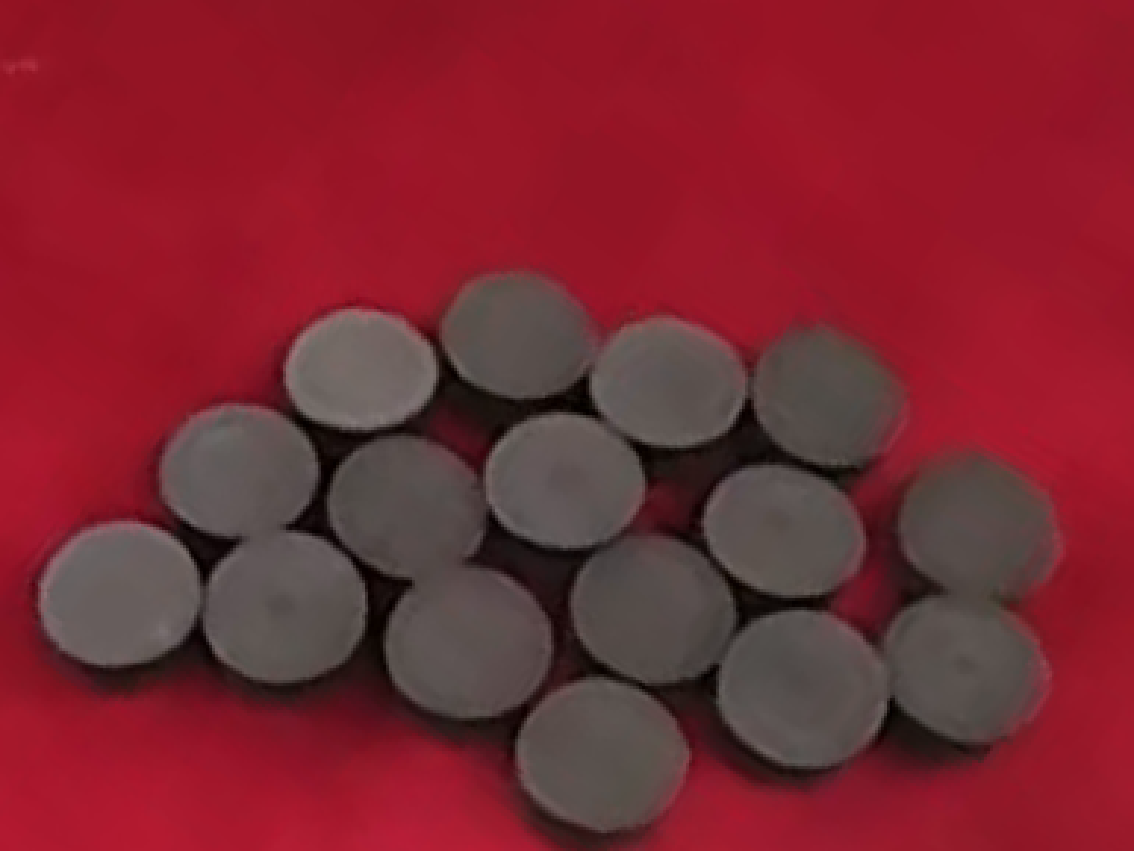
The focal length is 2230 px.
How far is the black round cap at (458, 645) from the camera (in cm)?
45.4
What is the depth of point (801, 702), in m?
0.45
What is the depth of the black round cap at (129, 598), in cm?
46.1
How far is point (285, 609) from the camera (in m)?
0.46
